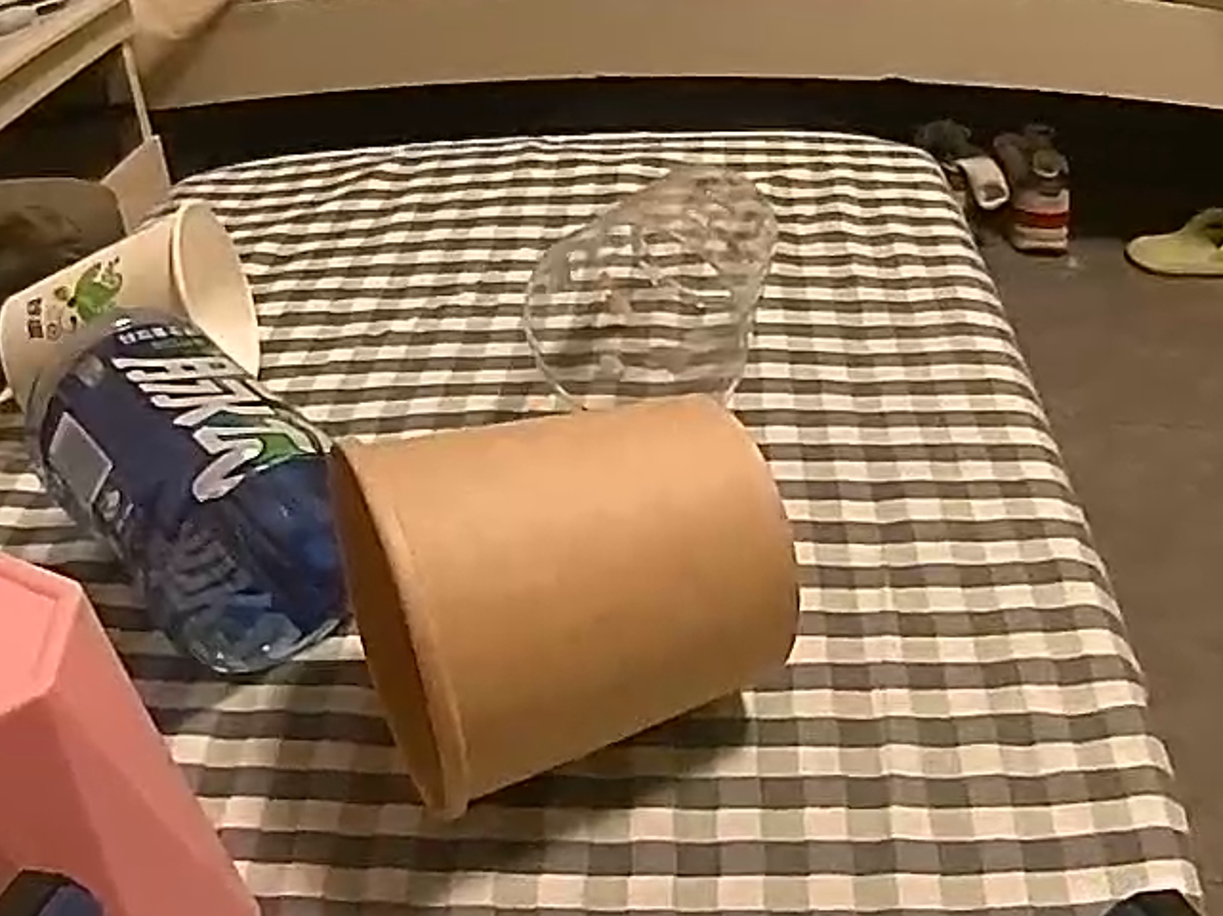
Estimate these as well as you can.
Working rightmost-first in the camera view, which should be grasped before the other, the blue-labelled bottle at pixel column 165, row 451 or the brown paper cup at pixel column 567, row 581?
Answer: the brown paper cup
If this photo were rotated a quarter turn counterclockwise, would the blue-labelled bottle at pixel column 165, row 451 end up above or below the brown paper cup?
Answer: below
